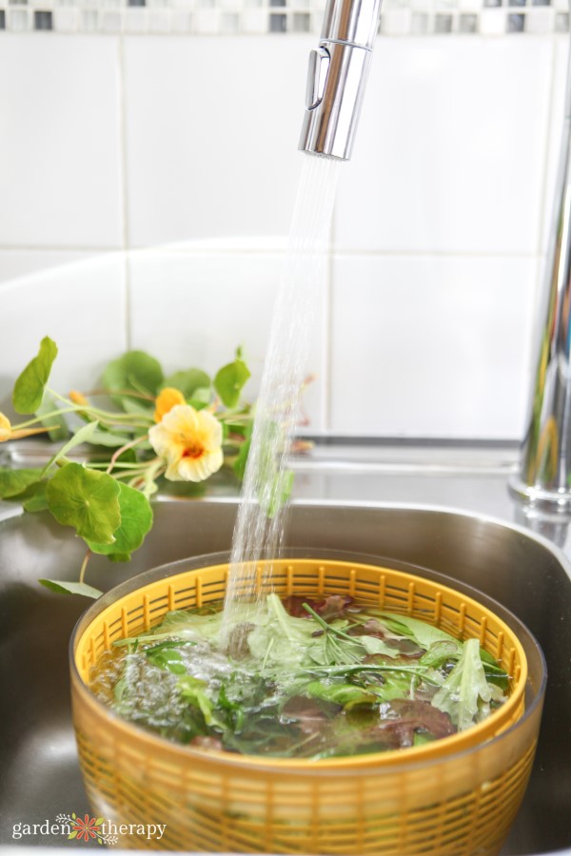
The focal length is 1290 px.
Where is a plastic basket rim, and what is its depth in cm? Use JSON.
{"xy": [305, 765], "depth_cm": 65.4}
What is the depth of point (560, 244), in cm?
92.4
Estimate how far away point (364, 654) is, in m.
0.801
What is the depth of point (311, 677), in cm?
77.0
